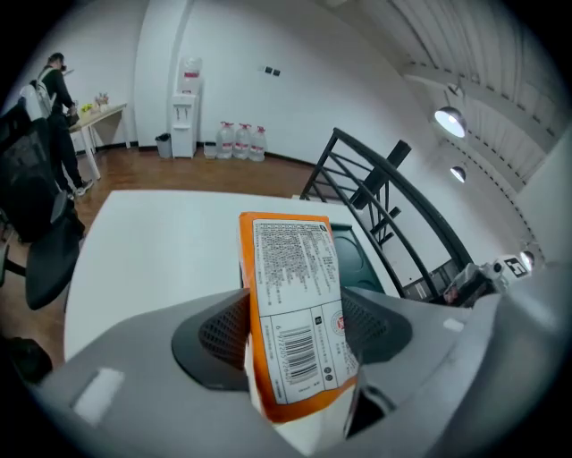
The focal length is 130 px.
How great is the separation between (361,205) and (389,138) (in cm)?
192.9

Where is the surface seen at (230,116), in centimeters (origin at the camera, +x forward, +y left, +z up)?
(147.8, 79.1, 153.9)

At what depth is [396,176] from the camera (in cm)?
61.4

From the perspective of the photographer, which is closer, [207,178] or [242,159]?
[207,178]

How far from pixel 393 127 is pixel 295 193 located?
2628 mm

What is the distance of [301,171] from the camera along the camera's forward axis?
7.419ft

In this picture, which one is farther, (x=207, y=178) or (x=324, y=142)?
(x=324, y=142)

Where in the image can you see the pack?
(294, 304)

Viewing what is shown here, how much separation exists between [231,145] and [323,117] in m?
1.47

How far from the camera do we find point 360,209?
192.5cm

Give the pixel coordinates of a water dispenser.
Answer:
[185,107]

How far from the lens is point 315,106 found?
160.0 cm

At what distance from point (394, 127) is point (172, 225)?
3.65m

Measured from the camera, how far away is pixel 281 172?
198.7 cm

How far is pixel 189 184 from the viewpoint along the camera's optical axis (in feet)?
4.06

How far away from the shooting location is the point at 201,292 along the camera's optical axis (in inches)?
7.86

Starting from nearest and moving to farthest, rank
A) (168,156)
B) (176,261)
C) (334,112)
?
(176,261) → (168,156) → (334,112)

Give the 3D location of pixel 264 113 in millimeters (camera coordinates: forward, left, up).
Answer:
(1562, 328, 1623)

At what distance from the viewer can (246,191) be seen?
4.874 ft
